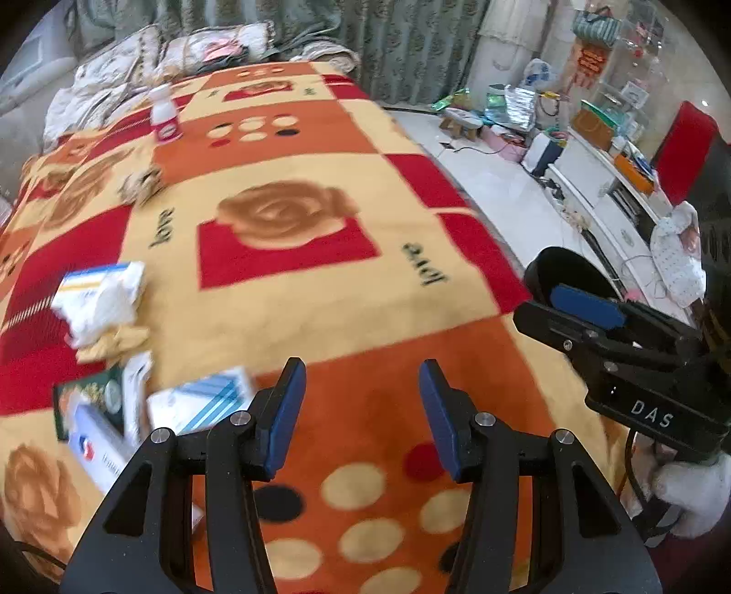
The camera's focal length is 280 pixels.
Input: what is the distance from camera to the spot at pixel 297,234 minus the distance to the spot at pixel 431,479
No need to be exact.
Output: 10 centimetres.
Input: From the camera's viewpoint, is the spot at pixel 309,326 closer in than the spot at pixel 498,206? True or false?
Output: True.
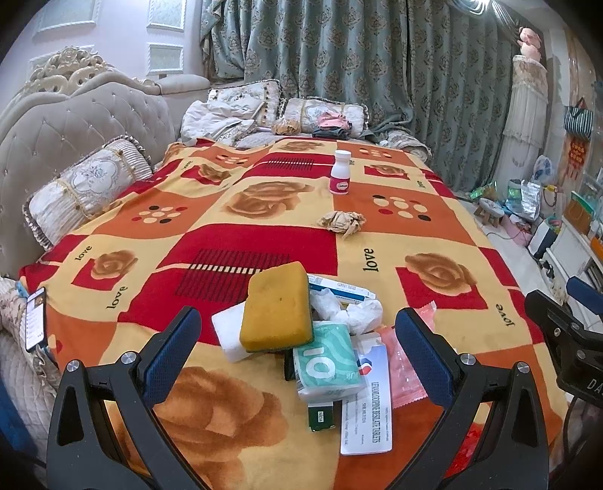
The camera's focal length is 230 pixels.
Input: what is the distance from camera to the spot at pixel 461,124 minus the distance to the spot at pixel 301,430
No need to be exact.
Output: 142 centimetres.
Input: From the camera's viewpoint, is the spot at pixel 191,117 closer in than the spot at pixel 195,349? True or false?
Output: False.
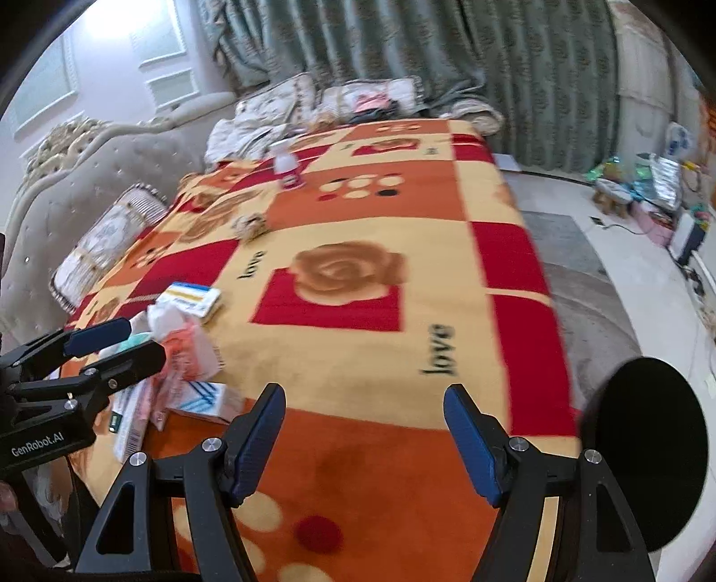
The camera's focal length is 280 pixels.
Input: what is the distance from camera to the spot at pixel 227,106 minus the distance to the spot at pixel 351,397
No need to be exact.
Output: 124 centimetres.
Input: From the camera's viewpoint, is the spot at pixel 309,241 closer in than the spot at pixel 538,169? True or false?
Output: True.
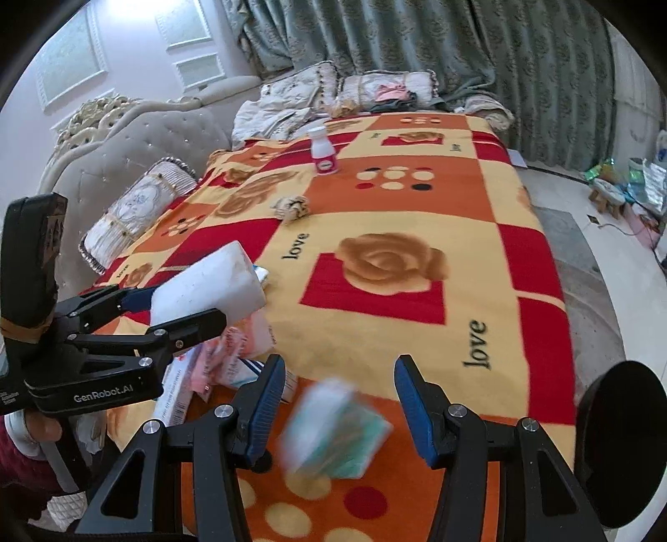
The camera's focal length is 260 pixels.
Input: what is the distance from camera to the spot at pixel 356,86 minus the distance to the spot at pixel 391,173
No need to be exact.
Output: 80 centimetres.
Input: From the camera's viewpoint, is the spot at pixel 402,110 closer in than the spot at pixel 156,339? True or false?
Output: False.
